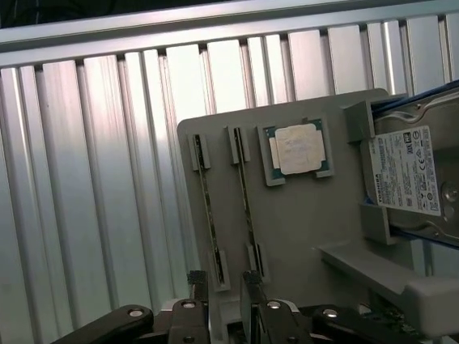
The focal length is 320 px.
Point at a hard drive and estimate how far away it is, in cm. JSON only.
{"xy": [405, 175], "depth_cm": 23.9}
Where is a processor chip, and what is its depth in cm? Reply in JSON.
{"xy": [298, 149], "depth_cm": 29.2}
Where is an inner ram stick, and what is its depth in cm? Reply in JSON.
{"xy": [246, 199], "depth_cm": 29.7}
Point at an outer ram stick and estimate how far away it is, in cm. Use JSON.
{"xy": [210, 217], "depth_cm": 29.9}
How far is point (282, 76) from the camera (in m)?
0.312
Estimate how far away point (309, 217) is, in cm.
30.6
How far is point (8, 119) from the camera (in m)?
0.306
